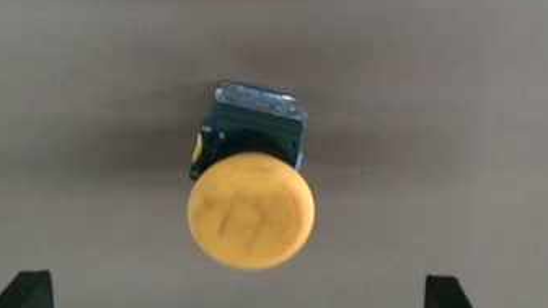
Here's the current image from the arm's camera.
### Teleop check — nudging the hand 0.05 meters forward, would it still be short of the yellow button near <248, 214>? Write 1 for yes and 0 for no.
0

